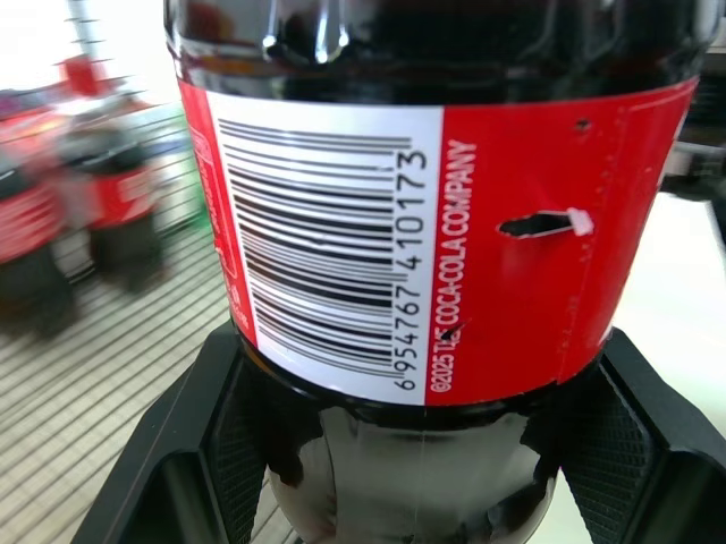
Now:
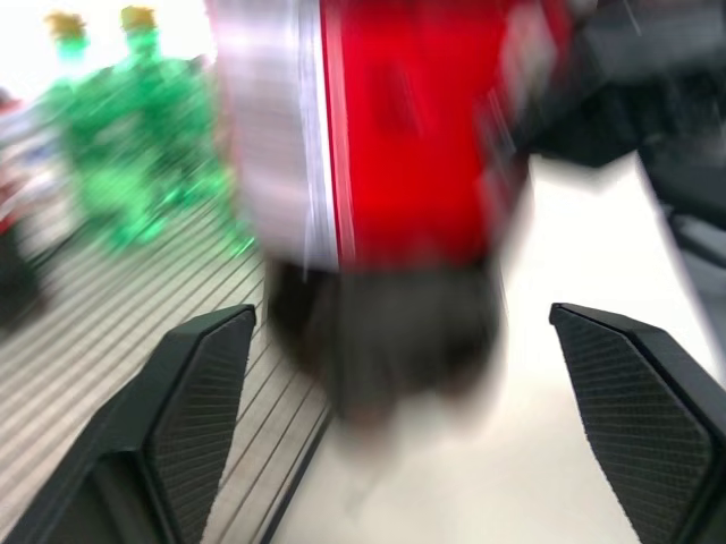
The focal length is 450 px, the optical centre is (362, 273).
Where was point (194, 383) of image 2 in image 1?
on the gripper
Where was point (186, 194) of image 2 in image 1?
hidden
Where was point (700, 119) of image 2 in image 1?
out of view
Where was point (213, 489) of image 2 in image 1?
on the gripper
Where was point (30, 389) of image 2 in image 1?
[148, 337]
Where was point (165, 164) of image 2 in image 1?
hidden
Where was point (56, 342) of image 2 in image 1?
[169, 304]
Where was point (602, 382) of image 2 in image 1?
on the gripper
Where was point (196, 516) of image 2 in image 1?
on the gripper
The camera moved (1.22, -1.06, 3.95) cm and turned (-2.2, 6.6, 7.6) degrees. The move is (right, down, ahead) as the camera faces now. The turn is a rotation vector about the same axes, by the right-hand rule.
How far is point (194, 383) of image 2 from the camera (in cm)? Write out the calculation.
Match in image 1: it moves with the camera, so can't triangulate
Depth by eye ≈ 7.0 cm
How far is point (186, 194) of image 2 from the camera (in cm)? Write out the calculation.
Match in image 1: hidden, so can't triangulate
Depth by eye ≈ 38.0 cm
